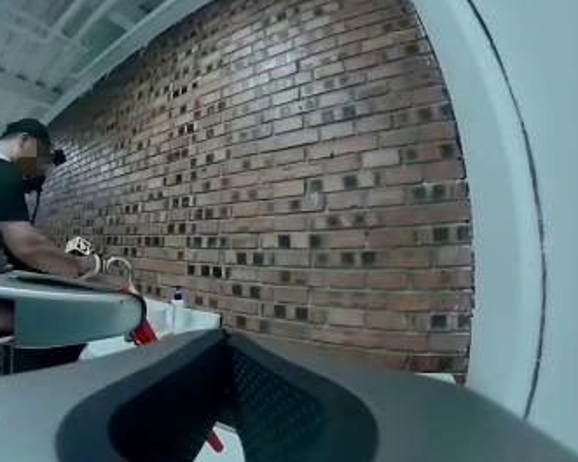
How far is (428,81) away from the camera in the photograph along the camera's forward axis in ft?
2.452

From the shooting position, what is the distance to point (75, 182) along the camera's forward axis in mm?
1528

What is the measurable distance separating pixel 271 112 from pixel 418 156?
21.42 inches

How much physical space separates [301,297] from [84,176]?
1.695 meters

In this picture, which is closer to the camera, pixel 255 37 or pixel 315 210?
pixel 315 210

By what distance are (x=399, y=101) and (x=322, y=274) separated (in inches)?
23.86

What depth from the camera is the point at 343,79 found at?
85.2 cm

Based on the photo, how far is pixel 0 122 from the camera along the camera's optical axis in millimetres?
2026

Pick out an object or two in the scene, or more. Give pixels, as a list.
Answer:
- red pen [142, 326]

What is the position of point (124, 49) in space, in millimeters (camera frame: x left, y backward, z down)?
(1097, -1340, -1265)

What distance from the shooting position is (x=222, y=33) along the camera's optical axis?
106.3cm

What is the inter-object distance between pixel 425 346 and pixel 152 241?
1.161m

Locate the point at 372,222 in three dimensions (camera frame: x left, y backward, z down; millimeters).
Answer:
(-256, -809, -24)

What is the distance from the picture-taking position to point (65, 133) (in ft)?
5.601

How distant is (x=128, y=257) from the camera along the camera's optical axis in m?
1.218

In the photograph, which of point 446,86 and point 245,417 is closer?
point 245,417

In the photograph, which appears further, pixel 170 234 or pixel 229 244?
pixel 170 234

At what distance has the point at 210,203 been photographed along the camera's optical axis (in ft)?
3.387
